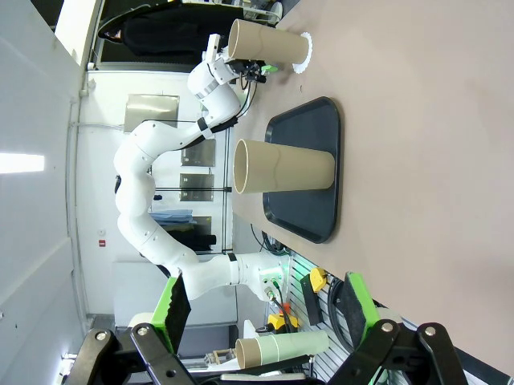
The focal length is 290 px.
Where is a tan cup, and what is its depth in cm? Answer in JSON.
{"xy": [267, 168], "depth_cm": 42.7}
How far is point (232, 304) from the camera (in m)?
4.964
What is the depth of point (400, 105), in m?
0.333
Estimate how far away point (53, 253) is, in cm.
301.5
